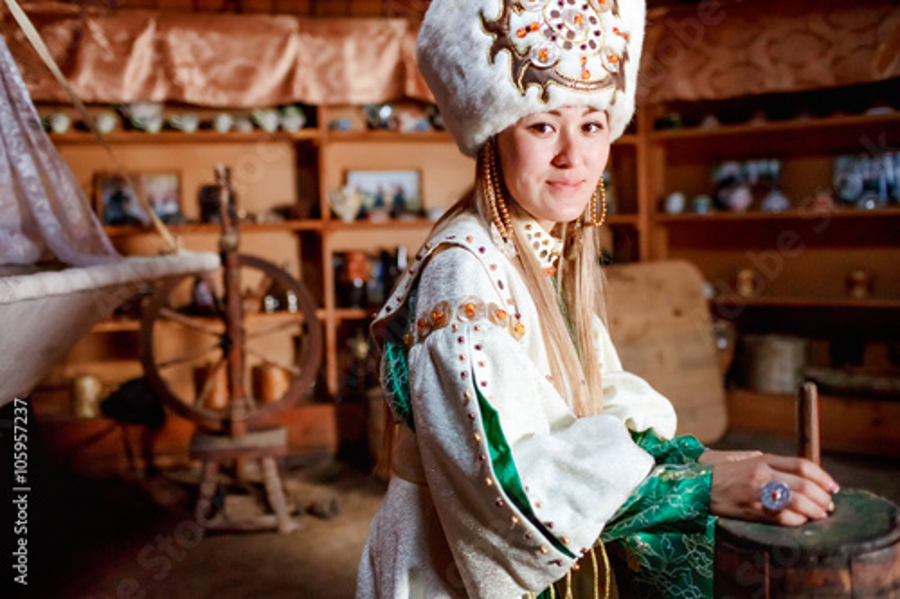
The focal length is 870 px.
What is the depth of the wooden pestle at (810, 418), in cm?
105.6
